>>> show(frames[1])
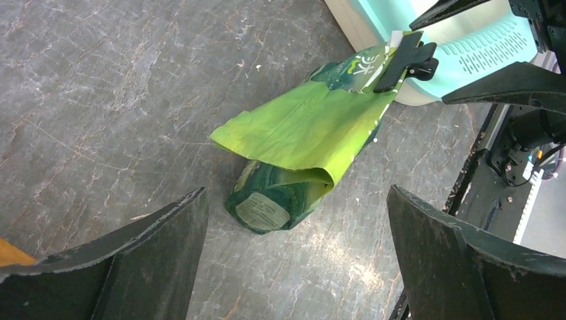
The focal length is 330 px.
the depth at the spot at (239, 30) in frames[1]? Roughly 47.5 centimeters.
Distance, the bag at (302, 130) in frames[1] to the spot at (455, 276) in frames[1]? Roughly 19.1 centimeters in a straight line.
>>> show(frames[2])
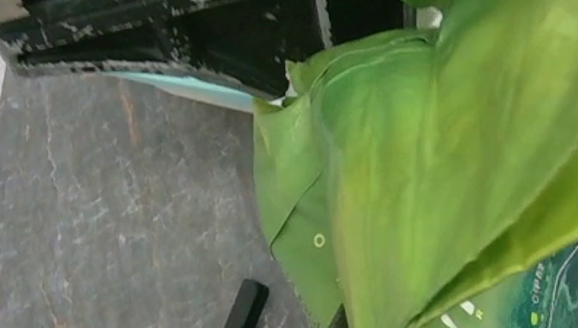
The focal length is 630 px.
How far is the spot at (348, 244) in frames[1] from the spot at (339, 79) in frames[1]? Best guess: 22.9 centimeters.
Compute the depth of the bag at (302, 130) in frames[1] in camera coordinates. Estimated at 26.4 centimeters.
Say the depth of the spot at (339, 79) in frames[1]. Roughly 32.3 centimeters from the viewpoint.
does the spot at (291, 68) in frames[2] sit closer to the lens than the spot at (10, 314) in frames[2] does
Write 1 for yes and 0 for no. 1
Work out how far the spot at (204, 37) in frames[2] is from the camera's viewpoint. Looks like 17.2 centimeters.
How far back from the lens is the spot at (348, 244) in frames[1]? 44.2 centimeters, roughly.
